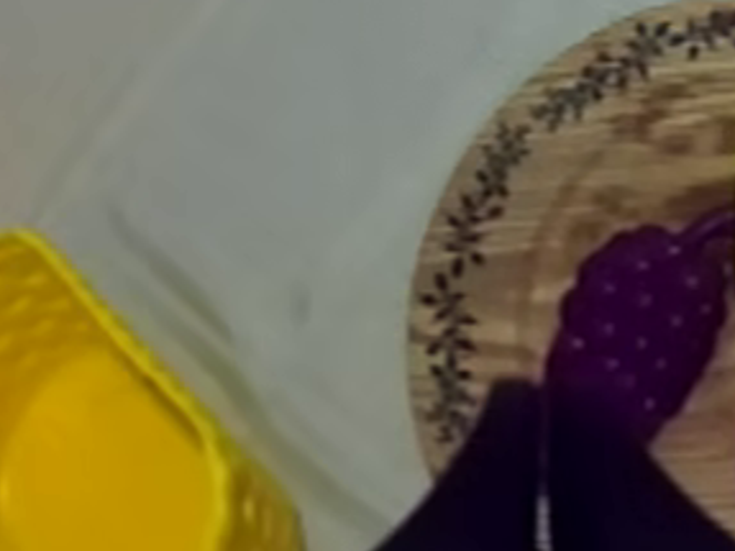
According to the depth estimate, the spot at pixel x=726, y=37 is 458 mm from the camera.
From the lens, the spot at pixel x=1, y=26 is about 525 mm away.
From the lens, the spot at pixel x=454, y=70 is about 525 mm away.
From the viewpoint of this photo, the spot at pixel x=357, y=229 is 517 mm away.
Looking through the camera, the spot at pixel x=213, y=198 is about 559 mm away.
